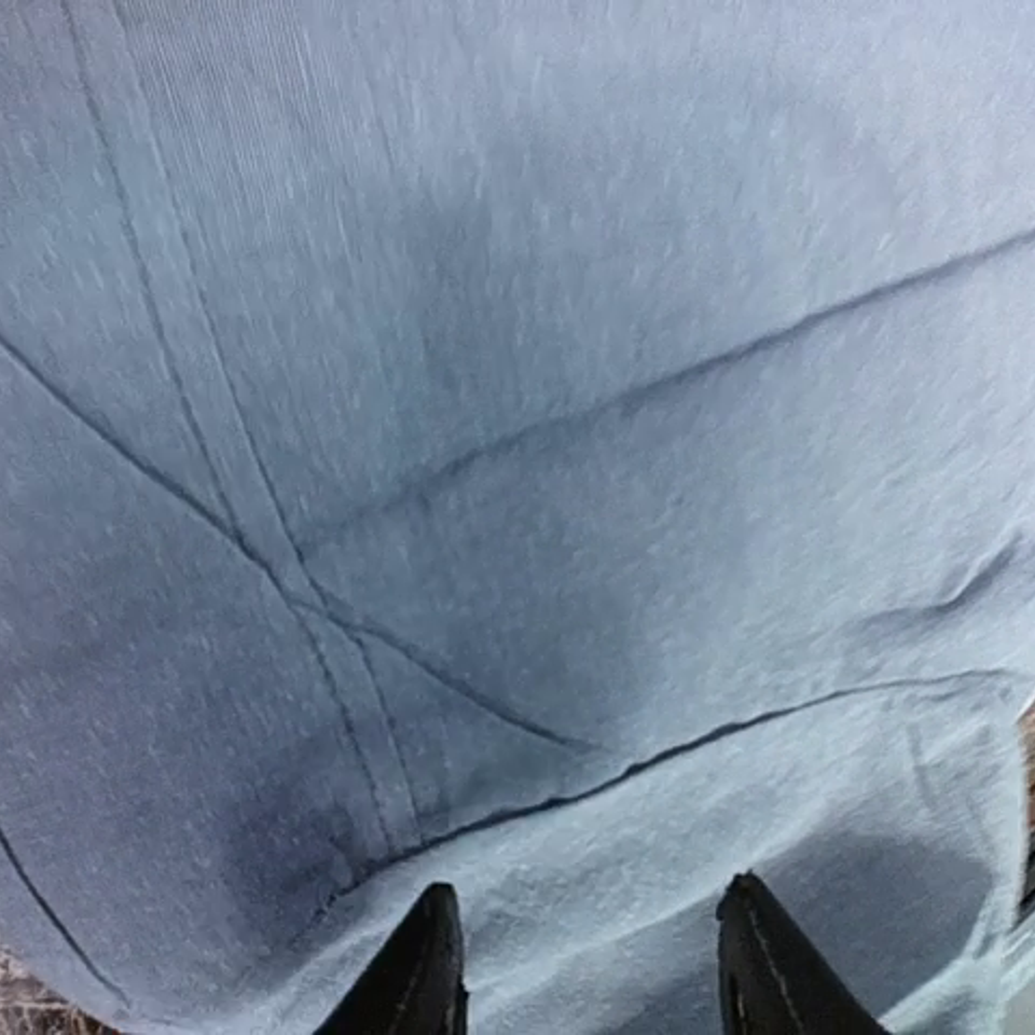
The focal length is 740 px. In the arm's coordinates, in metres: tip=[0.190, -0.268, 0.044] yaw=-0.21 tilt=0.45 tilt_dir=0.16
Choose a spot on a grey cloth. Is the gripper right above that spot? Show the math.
Grey cloth: at (548, 458)
Spot straight below the gripper: (529, 814)
Offset right in the image ≈ 0.005 m
Offset up in the image ≈ 0.058 m
Image right, in the arm's axes = (cos(yaw), sin(yaw)) = (cos(-0.21), sin(-0.21)) = (0.978, -0.208)
Image up, in the arm's axes = (-sin(yaw), cos(yaw)) = (0.208, 0.978)
Move = offset right × image right + offset up × image up = 0.005 × (0.978, -0.208) + 0.058 × (0.208, 0.978) = (0.017, 0.056) m
New position = tip + move = (0.190, -0.268) + (0.017, 0.056) = (0.207, -0.212) m
Length of the move = √(0.017² + 0.056²) = 0.059 m
Lined up (within 0.02 m)? 0.059 ≥ 0.02, so no
